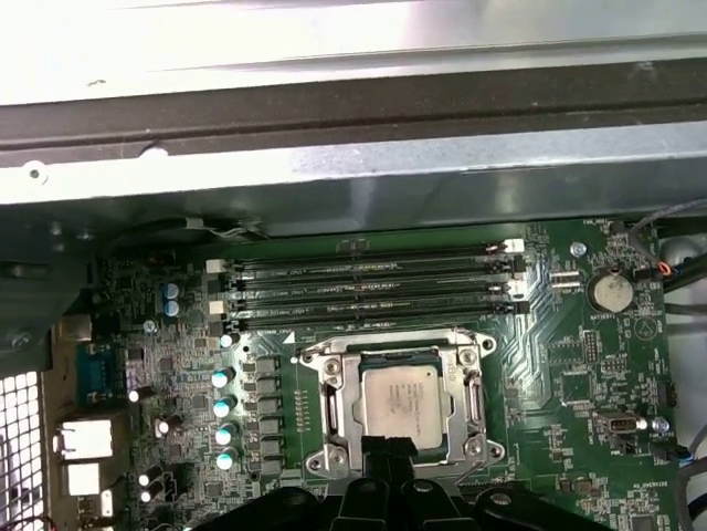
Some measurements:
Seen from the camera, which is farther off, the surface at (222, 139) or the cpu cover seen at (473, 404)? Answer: The cpu cover seen at (473, 404) is more distant.
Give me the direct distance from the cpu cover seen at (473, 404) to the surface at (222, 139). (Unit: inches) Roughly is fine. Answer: Around 7in.
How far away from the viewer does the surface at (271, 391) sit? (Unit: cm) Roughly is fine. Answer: 22cm from the camera.
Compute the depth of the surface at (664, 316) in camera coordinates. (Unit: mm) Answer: Approximately 230mm.
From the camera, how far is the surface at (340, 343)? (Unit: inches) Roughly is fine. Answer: Estimated at 9in.
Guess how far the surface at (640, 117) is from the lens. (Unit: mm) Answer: The camera is 83mm from the surface at (640, 117).
